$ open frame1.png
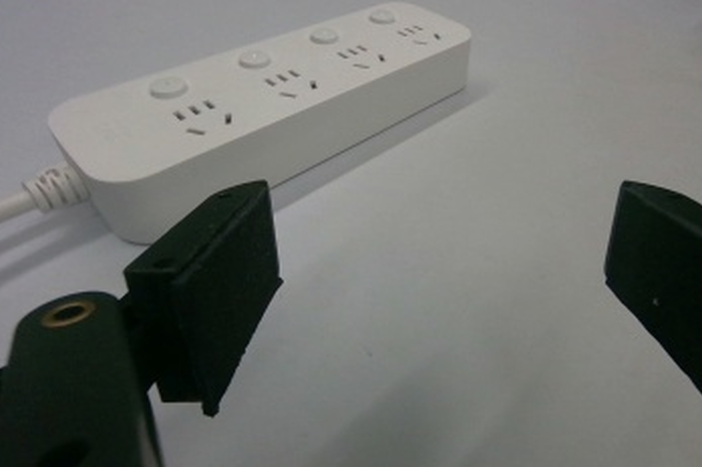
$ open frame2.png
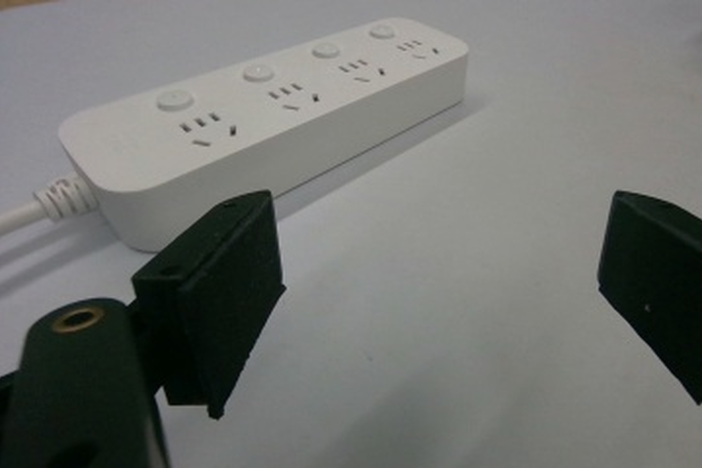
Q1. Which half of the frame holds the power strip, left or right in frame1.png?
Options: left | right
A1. left

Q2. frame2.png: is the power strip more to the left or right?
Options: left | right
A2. left

